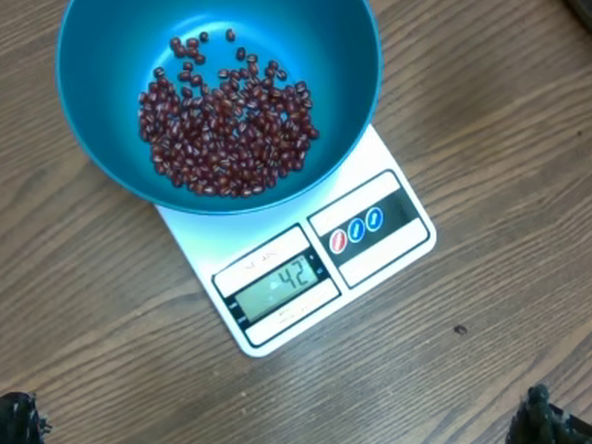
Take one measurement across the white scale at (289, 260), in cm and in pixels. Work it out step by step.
Physical span ≈ 15.1 cm
Opposite edges: (205, 286), (401, 171)
Apparent span = √((401 − 205)² + (286 − 171)²) = 227 px
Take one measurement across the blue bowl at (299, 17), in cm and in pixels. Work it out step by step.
Physical span ≈ 16.3 cm
Opposite edges: (60, 92), (377, 92)
Apparent span = 377 − 60 = 317 px
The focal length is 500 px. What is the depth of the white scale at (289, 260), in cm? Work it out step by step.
Depth = focal length × physical span ÷ apparent span = 500 × 15.1 ÷ 227 = 33.3 cm
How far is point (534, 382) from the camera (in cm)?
34.0
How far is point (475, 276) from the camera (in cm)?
34.9
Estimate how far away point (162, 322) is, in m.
0.332
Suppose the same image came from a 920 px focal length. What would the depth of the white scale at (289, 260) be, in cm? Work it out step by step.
Depth = focal length × physical span ÷ apparent span = 920 × 15.1 ÷ 227 = 61.2 cm
